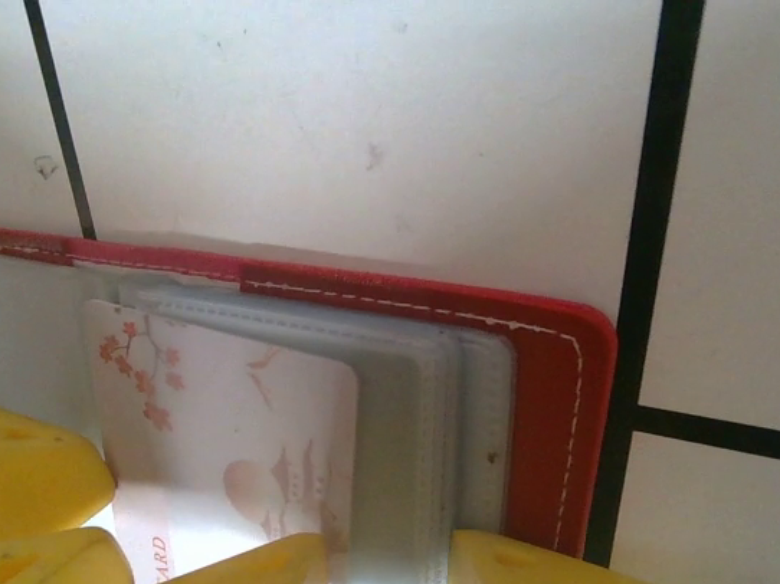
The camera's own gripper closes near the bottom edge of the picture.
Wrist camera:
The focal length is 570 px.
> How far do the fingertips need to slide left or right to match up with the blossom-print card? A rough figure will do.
left 1 inch
